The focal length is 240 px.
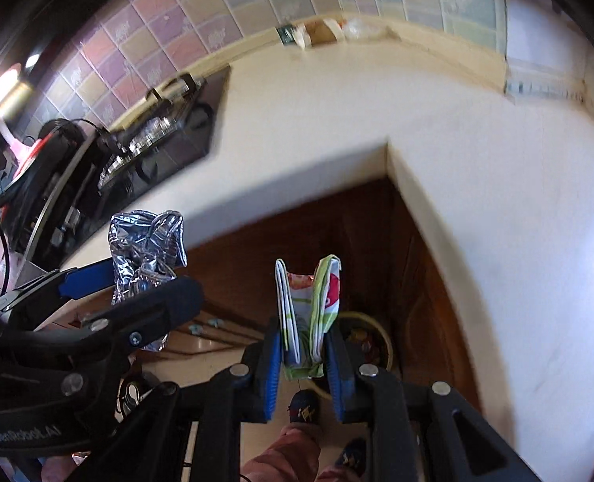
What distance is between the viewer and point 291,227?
0.271 metres

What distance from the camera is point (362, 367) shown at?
0.075 m

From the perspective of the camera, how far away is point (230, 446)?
0.042 m

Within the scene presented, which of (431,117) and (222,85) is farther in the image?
(222,85)

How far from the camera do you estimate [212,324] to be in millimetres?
513

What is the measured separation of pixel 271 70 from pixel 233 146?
0.210 metres

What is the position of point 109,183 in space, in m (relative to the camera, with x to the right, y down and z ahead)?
(-0.334, -0.111, 0.327)

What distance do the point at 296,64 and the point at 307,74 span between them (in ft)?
0.235

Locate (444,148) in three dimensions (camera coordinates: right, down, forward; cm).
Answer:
(10.7, -7.0, 14.3)

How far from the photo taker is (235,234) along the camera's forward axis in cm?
26.2

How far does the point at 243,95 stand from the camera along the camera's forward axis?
0.968 feet

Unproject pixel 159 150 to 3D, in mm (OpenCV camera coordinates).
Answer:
(-194, -132, 287)

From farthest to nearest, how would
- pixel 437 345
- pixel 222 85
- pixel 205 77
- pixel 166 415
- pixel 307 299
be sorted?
pixel 205 77 > pixel 222 85 > pixel 437 345 > pixel 307 299 > pixel 166 415

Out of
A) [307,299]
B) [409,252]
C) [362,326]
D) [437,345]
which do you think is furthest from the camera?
[362,326]

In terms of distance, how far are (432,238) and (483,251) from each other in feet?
0.118

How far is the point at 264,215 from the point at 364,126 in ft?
0.379

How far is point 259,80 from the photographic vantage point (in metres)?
0.312

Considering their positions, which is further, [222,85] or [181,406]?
[222,85]

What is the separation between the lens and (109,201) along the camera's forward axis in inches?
11.34

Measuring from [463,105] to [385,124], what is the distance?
9.3 cm

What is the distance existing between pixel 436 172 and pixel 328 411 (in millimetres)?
851

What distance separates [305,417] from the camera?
2.133 feet
